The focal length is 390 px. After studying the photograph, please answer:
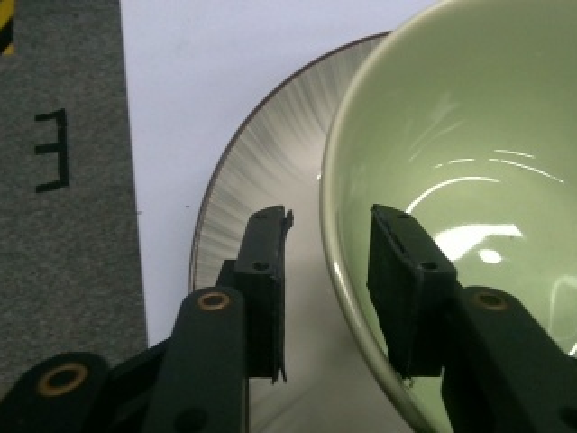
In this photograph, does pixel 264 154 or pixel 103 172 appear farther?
pixel 103 172

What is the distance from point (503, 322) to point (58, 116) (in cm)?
109.7

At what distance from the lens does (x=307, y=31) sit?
7.01 inches

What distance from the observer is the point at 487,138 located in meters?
0.137

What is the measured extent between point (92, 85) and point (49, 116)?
0.420ft

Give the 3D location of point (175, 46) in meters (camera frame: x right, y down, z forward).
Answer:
(-0.051, -0.077, 0.174)

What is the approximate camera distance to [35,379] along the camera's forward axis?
0.176 ft

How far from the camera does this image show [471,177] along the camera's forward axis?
0.468ft

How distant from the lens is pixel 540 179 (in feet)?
0.460

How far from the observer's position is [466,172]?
142 mm

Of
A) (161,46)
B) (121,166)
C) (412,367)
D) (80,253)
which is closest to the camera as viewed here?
(412,367)

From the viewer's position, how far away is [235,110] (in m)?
0.164

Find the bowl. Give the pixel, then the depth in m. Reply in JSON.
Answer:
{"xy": [540, 181], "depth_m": 0.140}

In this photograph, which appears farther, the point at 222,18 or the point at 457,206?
the point at 222,18

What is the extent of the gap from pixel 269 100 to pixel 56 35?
45.93 inches

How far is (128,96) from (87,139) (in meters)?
0.874

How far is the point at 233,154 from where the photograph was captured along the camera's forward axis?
12.5cm

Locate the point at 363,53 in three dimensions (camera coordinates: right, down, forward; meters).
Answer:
(0.028, -0.060, 0.143)
